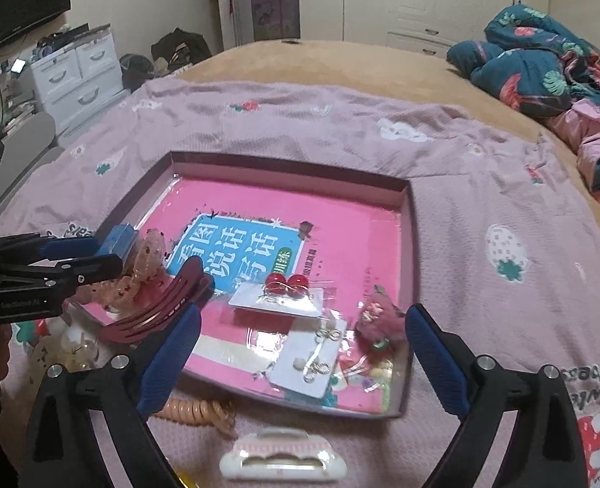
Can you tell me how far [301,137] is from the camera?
1.160 ft

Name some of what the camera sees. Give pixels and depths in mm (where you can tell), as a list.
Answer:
- pink pompom charm [381, 318]: 170 mm
- white-pink clip [282, 460]: 120 mm
- coiled peach hair tie [193, 411]
- tray [405, 227]: 248 mm

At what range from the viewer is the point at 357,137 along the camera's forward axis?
1.188ft

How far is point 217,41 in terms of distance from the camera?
2.148 m

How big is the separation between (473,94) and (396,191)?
2.473 ft

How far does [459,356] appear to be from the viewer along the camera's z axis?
0.074 metres

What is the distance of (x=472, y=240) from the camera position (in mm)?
231

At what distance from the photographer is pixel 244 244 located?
251 millimetres

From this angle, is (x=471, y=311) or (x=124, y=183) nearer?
(x=471, y=311)

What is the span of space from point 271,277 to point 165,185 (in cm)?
21.3

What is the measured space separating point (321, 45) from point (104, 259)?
1.384 m

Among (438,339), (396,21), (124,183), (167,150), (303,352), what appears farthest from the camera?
(396,21)

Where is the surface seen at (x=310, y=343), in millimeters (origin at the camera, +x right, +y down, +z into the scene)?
(7, 73, 185)

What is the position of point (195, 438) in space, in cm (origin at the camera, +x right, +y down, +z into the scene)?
(-7.6, 14.1, 14.3)

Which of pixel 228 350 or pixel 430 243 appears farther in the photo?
pixel 430 243

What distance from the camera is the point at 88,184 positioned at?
322mm

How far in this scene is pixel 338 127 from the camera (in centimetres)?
37.9

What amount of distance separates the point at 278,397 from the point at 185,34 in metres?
2.465
